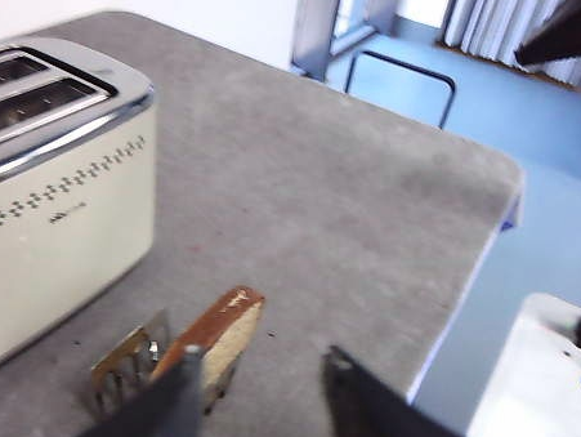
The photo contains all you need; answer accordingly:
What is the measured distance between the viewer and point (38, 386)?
17.26 inches

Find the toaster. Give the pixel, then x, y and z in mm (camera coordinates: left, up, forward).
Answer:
(0,196), at (180, 14, 360)

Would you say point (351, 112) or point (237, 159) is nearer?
point (237, 159)

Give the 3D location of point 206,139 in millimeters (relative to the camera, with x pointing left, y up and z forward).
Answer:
(111, 104, 777)

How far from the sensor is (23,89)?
434 mm

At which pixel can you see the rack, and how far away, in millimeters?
(129, 370), 455 millimeters

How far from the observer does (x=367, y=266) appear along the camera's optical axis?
0.622 m

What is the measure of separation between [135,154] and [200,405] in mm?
371

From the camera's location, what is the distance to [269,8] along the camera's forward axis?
161.3 cm

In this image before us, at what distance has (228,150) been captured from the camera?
2.509 ft

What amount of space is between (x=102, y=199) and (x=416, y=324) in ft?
1.025

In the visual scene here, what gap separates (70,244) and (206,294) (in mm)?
152

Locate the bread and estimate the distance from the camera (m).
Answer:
(220, 339), 0.331 m

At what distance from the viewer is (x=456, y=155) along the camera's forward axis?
0.847 meters

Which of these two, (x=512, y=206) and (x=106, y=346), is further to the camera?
(x=512, y=206)

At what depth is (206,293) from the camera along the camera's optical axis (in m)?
0.549

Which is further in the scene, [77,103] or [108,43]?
[108,43]

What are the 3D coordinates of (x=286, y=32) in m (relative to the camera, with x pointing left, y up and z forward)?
(0.012, 0.545, 1.755)

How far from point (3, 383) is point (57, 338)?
56 mm

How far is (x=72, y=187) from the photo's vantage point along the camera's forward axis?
1.351ft
